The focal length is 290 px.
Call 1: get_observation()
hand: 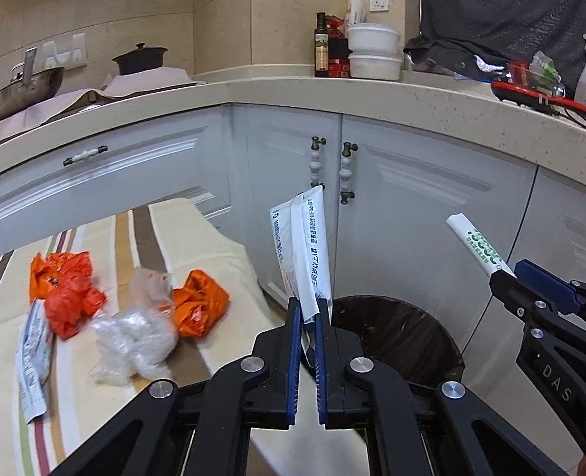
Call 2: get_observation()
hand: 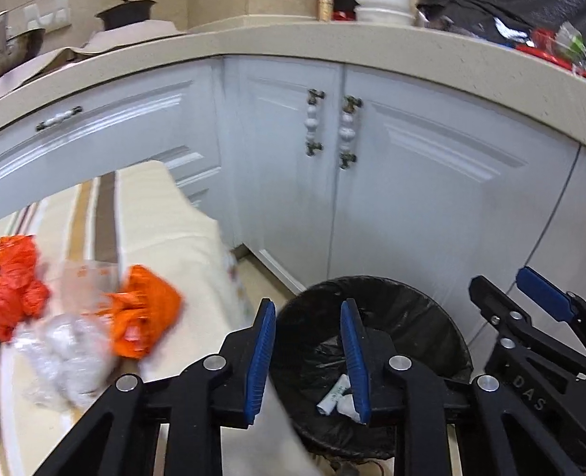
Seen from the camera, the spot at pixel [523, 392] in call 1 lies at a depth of 35 cm.
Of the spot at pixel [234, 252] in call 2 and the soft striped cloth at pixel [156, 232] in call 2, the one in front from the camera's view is the soft striped cloth at pixel [156, 232] in call 2.
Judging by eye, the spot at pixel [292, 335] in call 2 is 42 cm from the camera.
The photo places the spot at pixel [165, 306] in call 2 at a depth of 16 cm.
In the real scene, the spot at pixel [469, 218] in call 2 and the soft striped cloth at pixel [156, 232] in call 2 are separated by 36 cm, point to point.
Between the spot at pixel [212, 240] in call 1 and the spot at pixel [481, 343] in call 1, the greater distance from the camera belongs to the spot at pixel [481, 343] in call 1.
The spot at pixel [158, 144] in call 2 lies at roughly 64 cm from the camera.
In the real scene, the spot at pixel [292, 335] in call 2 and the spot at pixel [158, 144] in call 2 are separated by 54 cm, point to point.
